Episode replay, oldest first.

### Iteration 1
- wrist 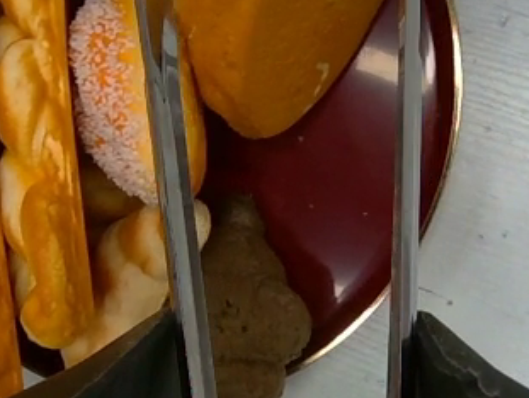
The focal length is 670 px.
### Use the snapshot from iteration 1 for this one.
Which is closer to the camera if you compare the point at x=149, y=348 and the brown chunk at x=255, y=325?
The point at x=149, y=348.


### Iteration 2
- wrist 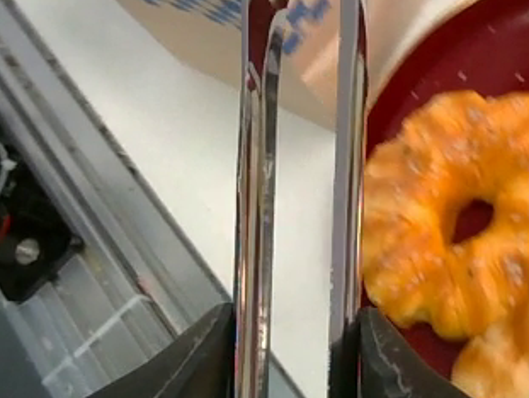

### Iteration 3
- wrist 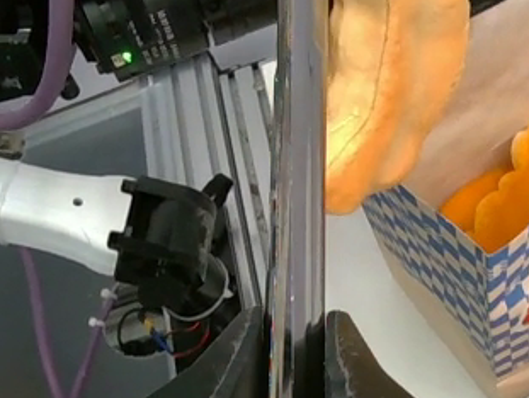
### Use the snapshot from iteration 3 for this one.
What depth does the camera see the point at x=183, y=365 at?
59.1 centimetres.

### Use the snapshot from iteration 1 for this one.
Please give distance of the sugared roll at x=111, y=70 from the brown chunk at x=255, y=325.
11.5 centimetres.

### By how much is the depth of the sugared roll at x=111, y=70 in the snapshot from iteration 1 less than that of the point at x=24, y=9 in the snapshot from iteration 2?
35.1 centimetres.

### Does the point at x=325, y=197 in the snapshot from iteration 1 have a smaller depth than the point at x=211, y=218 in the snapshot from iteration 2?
Yes.

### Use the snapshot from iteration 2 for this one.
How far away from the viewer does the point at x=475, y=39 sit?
41.0 centimetres.

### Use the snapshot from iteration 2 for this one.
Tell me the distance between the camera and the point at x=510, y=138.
34.3 centimetres.

